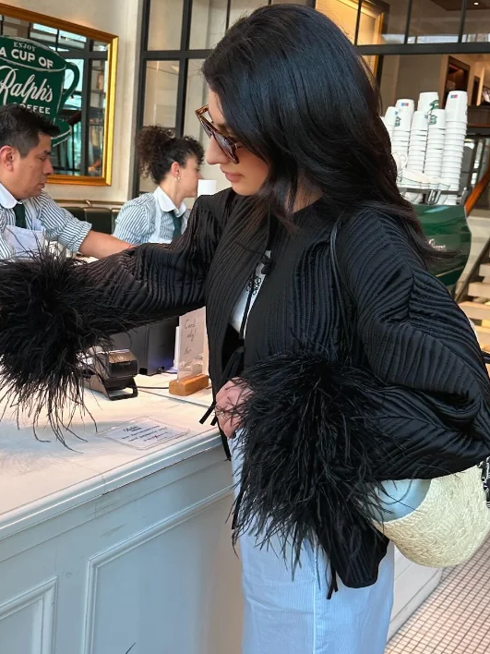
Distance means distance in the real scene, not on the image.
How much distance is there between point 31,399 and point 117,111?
306 inches

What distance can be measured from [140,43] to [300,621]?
8.52 metres

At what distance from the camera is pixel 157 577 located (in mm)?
1460

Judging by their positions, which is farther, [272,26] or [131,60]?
[131,60]

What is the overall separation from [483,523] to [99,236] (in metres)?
2.12

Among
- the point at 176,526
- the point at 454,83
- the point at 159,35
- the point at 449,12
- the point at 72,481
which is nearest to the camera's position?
the point at 72,481

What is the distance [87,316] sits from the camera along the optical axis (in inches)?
50.0

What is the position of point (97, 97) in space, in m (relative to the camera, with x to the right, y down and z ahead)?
(-1.66, -2.58, 8.21)

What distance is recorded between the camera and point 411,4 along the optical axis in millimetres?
7354

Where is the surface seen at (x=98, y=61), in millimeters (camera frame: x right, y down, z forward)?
(-1647, -2978, 8190)

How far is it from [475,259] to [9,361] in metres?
7.98

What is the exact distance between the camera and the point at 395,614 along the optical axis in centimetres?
266

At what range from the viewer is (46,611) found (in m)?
1.18

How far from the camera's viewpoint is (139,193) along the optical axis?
8.84 metres

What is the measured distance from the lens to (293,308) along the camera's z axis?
1056 mm

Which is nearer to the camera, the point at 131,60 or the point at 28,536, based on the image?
the point at 28,536

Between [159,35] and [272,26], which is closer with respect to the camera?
[272,26]

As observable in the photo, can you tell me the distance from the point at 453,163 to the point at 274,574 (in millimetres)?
2418

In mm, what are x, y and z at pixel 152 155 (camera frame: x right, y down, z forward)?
(-522, -968, 4142)

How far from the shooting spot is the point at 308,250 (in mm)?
1056

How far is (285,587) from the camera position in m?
1.16

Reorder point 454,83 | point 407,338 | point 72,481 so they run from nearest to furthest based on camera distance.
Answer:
point 407,338, point 72,481, point 454,83

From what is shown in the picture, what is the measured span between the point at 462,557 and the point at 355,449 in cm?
27
